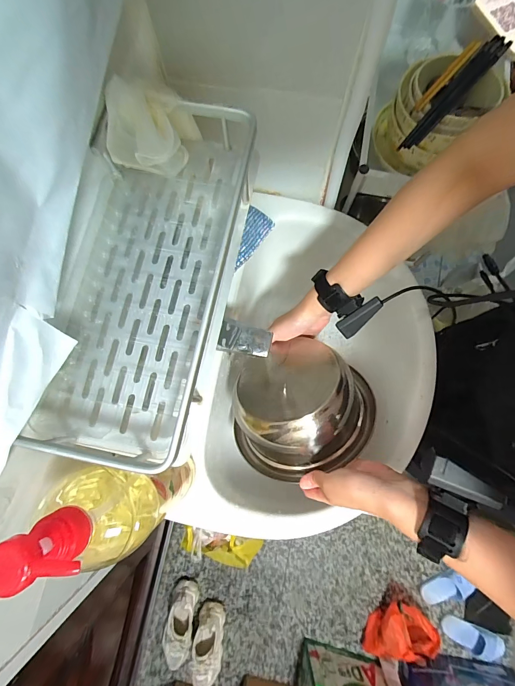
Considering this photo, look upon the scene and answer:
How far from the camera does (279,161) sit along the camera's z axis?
450mm

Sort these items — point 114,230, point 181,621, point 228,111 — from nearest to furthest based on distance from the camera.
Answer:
point 228,111, point 114,230, point 181,621

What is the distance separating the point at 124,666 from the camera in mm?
1175

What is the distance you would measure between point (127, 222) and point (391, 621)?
1534 mm

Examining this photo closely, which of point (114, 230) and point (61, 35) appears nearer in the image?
point (61, 35)

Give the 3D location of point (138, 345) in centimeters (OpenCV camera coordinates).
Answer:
(-10.9, 0.3, 29.1)

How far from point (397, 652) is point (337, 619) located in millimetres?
226

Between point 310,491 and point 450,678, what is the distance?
1.36 meters

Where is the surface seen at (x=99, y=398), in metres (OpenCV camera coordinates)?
(-0.139, 0.049, 0.280)

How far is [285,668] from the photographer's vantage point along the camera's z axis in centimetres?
122.9

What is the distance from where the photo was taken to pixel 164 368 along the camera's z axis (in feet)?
0.93

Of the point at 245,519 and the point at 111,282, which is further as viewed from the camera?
the point at 245,519

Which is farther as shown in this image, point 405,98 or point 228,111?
point 405,98

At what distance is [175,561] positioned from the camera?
1.29 m

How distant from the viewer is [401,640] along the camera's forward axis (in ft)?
3.69

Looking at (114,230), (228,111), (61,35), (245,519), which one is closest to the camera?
(61,35)

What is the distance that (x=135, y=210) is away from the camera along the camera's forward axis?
0.32 meters

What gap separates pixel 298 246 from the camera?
1.781 ft

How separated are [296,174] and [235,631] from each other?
5.188ft

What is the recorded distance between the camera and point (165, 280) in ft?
0.99

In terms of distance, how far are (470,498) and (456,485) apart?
1.6cm

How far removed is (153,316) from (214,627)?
139.0 cm

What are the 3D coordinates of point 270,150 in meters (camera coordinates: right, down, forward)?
(0.018, -0.262, 0.432)
